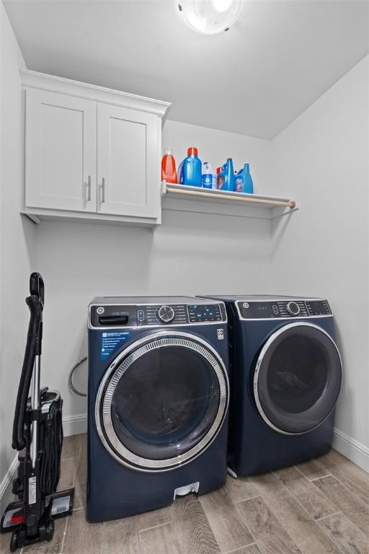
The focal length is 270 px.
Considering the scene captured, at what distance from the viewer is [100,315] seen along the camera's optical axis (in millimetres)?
1213

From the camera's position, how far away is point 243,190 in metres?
2.21

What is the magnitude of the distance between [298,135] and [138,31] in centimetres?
142

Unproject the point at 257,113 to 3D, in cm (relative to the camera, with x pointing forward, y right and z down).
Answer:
(222, 60, -133)

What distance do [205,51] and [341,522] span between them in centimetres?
255

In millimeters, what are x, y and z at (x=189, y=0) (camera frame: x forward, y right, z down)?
(1238, 25, -1257)

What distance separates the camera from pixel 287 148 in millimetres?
2367

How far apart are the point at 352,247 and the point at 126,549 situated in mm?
1942

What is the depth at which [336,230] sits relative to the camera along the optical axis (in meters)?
1.86

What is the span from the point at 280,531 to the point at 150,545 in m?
0.56

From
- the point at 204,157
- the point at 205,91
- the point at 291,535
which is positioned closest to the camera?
the point at 291,535

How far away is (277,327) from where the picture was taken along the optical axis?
4.99ft

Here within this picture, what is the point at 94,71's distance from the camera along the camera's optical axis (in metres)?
1.78

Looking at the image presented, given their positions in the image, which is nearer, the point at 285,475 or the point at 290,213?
the point at 285,475

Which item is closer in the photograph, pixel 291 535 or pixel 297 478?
pixel 291 535

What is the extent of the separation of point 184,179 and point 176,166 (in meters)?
0.34

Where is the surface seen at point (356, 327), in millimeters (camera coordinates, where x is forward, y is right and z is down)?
(1698, 1072, 312)

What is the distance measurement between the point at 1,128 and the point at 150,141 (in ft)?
2.90

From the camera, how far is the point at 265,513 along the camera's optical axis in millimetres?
1272

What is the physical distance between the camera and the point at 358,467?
1.60 metres

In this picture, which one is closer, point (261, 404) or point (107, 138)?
point (261, 404)

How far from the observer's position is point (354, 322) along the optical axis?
171 cm

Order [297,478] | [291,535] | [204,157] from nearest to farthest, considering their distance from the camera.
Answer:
[291,535] < [297,478] < [204,157]
